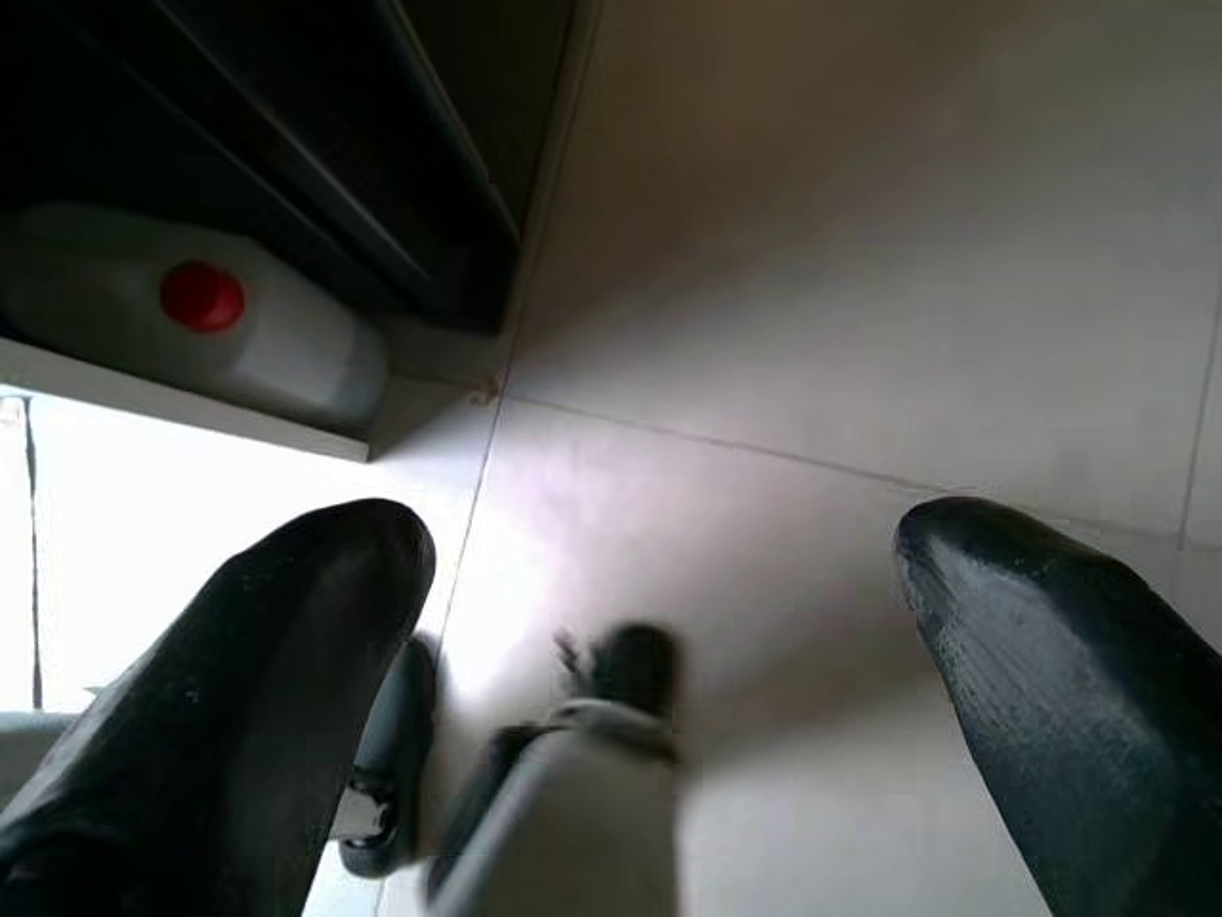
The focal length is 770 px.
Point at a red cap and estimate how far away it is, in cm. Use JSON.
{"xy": [201, 316], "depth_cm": 46.7}
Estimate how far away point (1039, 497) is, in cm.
66.1
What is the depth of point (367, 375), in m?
0.630
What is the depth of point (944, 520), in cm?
9.2
